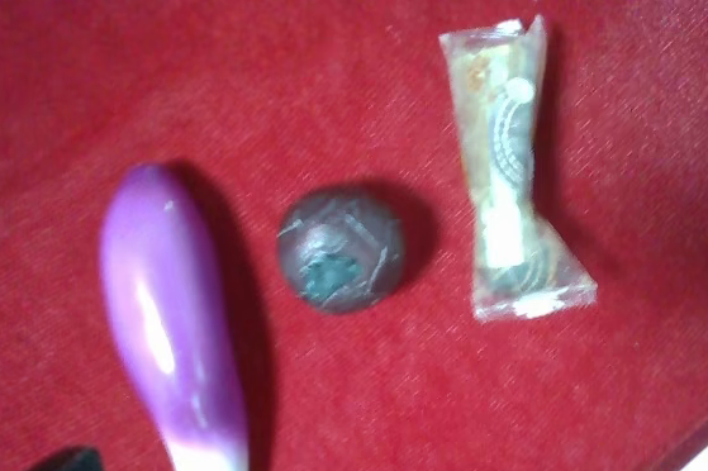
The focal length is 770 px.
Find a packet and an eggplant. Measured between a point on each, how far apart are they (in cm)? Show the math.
Packet: pixel (527, 275), depth ≈ 34.4 cm
Eggplant: pixel (161, 280), depth ≈ 34.7 cm
Offset across the image ≈ 16.4 cm
Depth offset = 34.7 - 34.4 = 0.3 cm
Total distance = √(offset across the image² + depth offset²) = √(16.4² + 0.3²) = 16.4 cm
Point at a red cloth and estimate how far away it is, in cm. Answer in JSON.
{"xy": [445, 457], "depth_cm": 39.3}
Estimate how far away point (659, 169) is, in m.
0.374
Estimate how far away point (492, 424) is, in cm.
39.0
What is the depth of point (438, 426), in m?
0.391
